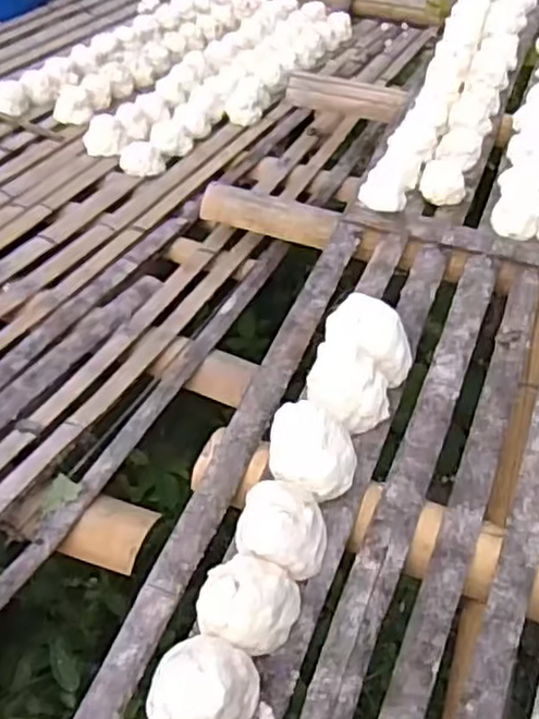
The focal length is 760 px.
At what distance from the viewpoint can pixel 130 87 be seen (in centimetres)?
155.3

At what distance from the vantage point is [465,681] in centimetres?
70.7

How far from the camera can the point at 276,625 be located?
0.706 metres

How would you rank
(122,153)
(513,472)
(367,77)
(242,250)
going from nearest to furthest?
(513,472) < (242,250) < (122,153) < (367,77)

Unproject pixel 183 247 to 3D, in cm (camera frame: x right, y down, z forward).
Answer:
(-14.2, -18.5, 127.5)

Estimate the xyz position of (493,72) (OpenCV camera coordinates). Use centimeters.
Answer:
(38.0, -48.6, 129.4)

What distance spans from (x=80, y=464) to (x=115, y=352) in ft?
0.648

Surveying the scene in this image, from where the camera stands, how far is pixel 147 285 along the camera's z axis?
3.861ft

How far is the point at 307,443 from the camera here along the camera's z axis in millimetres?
805

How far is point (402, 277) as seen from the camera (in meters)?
1.060

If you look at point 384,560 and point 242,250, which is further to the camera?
point 242,250

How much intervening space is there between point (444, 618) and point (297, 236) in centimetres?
64.0

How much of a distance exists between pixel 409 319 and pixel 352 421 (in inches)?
8.41

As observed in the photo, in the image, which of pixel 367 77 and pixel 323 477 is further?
pixel 367 77

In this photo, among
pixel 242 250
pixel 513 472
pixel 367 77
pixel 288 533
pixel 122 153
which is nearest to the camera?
pixel 288 533

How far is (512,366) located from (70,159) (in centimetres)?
89.5

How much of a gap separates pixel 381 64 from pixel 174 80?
0.489 metres

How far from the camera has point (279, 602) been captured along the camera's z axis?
709 mm

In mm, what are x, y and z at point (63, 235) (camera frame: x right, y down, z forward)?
(-336, -202, 1265)

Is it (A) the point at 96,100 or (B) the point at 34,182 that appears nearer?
(B) the point at 34,182

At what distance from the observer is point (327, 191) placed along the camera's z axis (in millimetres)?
1388

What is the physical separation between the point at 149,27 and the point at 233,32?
187mm

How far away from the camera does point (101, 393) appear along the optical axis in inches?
39.37
